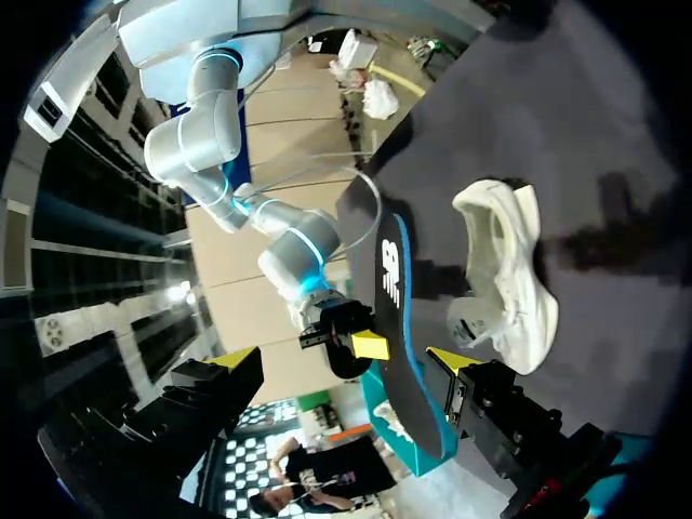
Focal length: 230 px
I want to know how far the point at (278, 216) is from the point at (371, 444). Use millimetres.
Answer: 1458 mm
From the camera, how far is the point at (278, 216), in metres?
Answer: 0.511 m
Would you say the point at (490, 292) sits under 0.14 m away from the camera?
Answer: No
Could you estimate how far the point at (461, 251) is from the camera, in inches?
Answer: 15.9 in
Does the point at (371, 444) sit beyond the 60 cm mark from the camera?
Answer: Yes
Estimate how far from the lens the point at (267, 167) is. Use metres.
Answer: 2.042 m
